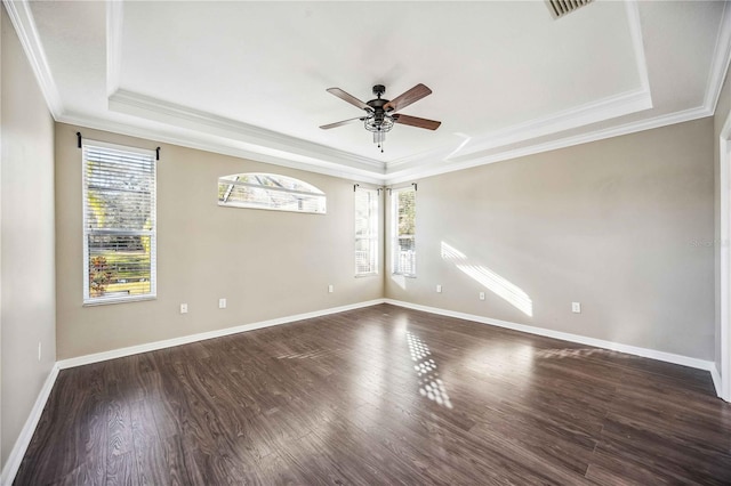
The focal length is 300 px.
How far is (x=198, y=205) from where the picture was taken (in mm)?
3875

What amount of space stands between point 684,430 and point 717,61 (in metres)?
2.61

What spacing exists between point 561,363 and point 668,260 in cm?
159

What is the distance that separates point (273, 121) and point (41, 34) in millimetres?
1995

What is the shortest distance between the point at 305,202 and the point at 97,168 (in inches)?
103

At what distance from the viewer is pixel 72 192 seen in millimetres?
3068

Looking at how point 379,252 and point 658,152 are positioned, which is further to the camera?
point 379,252

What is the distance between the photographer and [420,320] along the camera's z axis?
4.89 m

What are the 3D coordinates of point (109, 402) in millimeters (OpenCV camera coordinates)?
(-2045, 1271, 2379)

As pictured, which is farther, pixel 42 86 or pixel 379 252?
pixel 379 252

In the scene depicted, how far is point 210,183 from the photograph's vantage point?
3.98 metres

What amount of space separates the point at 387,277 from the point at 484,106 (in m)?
3.82

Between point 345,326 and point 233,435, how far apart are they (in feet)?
8.51

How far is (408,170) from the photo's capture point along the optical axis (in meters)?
5.41

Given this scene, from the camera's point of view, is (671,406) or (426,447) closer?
(426,447)

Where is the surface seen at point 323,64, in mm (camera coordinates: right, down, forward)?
(-346, -1484, 2477)

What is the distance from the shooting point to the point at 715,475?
1.62 meters

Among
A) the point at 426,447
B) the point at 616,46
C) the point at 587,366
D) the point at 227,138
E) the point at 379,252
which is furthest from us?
the point at 379,252

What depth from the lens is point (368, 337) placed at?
4035 mm

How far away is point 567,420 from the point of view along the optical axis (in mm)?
2123

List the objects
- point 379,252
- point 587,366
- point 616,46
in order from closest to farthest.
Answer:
1. point 616,46
2. point 587,366
3. point 379,252

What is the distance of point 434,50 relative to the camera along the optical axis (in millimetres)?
2305

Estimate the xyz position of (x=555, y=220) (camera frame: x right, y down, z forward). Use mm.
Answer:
(2523, -295, 3957)
